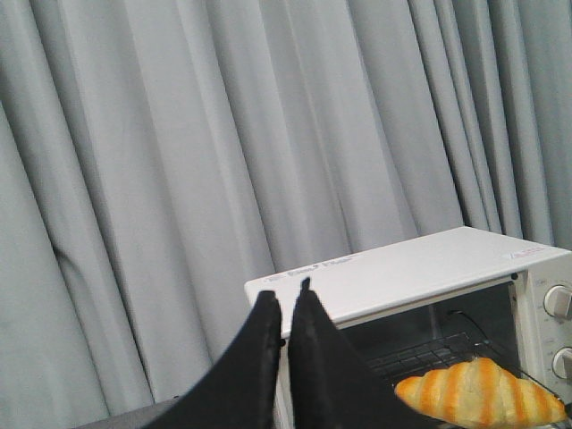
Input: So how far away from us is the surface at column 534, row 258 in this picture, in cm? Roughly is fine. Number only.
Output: 49
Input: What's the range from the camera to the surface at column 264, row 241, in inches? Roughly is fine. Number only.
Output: 30
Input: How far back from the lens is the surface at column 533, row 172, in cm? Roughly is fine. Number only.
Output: 86
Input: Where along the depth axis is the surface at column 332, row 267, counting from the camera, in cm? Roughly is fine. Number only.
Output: 60
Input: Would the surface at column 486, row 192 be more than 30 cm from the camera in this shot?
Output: Yes
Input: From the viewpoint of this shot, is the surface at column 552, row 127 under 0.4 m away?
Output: No
